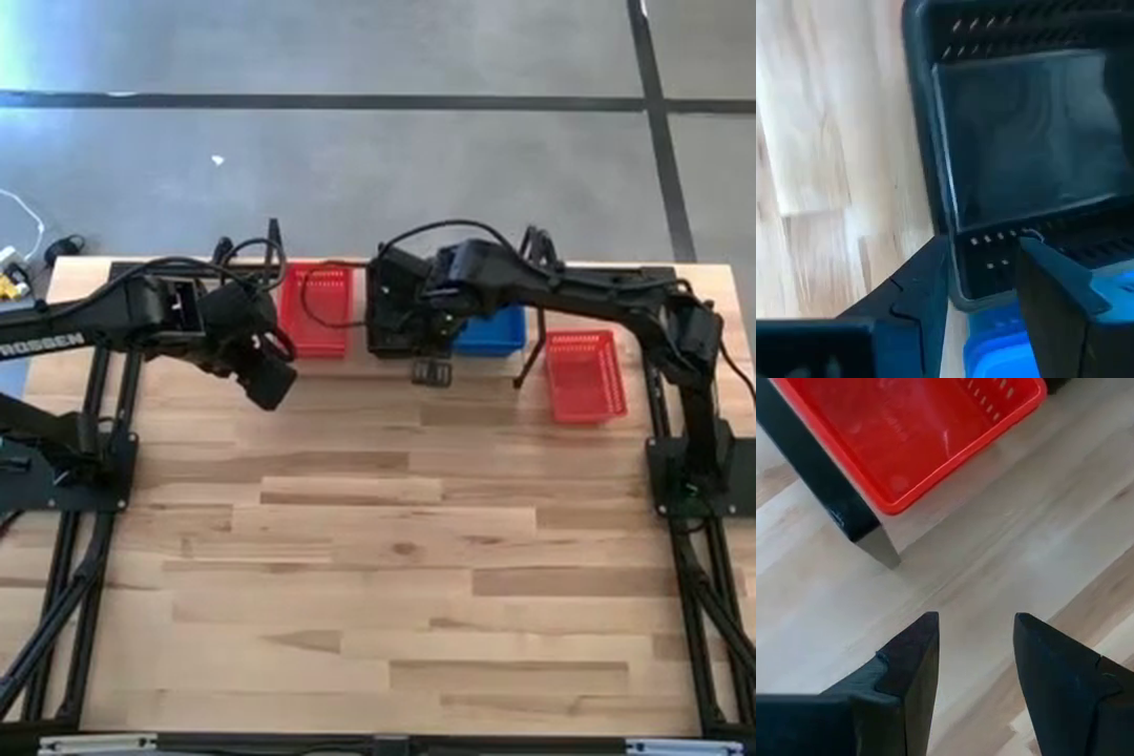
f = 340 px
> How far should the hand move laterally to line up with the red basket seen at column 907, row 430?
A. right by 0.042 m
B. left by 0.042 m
B
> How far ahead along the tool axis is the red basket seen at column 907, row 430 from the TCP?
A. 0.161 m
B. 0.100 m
A
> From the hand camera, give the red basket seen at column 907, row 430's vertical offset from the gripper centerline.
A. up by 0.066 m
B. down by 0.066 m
A
